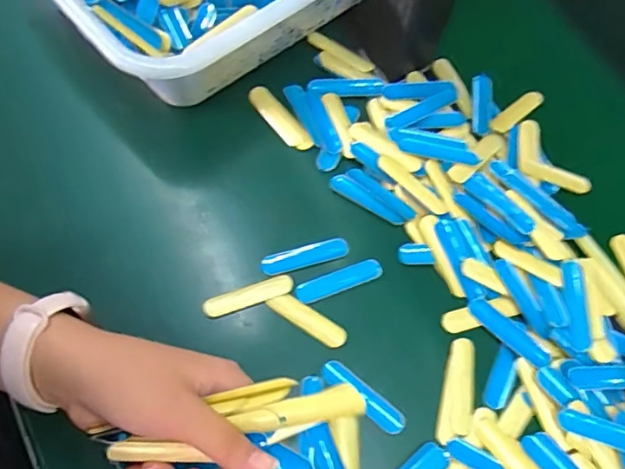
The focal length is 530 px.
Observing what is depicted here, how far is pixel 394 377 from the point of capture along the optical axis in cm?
35.7

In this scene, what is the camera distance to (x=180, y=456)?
266 mm

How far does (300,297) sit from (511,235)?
160 mm

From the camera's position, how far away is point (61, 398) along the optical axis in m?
0.273

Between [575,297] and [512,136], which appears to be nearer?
[575,297]

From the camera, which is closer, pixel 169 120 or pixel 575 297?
pixel 575 297

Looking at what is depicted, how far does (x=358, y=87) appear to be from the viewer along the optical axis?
43.9 cm

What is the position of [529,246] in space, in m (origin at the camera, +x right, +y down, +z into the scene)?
(0.157, 0.009, 0.389)

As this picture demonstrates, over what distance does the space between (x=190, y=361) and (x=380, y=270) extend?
16.0 cm

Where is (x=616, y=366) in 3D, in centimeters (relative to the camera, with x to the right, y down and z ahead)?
(20.1, 8.7, 35.3)

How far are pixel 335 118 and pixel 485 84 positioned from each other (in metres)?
0.131

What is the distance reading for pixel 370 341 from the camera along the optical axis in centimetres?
36.5

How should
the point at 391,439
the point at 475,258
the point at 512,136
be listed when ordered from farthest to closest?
the point at 512,136, the point at 475,258, the point at 391,439

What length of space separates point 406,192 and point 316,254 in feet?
0.276

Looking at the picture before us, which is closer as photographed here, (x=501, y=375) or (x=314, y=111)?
(x=501, y=375)

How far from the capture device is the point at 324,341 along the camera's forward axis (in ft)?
1.195

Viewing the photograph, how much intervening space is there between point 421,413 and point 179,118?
314mm

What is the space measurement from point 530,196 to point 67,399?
34.2 centimetres

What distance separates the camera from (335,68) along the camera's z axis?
458 mm

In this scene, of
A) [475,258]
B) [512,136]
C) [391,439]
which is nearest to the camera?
[391,439]

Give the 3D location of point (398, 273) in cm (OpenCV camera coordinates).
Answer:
(6.2, 2.8, 38.4)

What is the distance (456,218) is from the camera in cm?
39.3

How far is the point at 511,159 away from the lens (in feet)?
1.371
